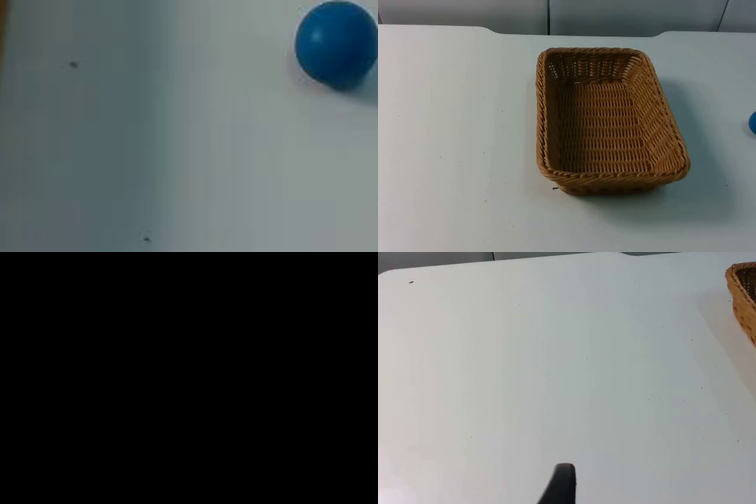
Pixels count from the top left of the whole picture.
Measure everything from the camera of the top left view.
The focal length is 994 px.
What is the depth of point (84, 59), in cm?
54.2
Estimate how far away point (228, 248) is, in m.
0.461
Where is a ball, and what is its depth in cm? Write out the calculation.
Location: (338, 43)
Edge pixels: (298, 25), (377, 60)
Span in the image = sqrt((377 - 298)^2 + (60 - 25)^2) = 86 px
True span ≈ 4.4 cm
Distance = focal length * true span / span in the image = 994 * 4.4 / 86 = 50.9 cm
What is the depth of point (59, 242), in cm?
46.5
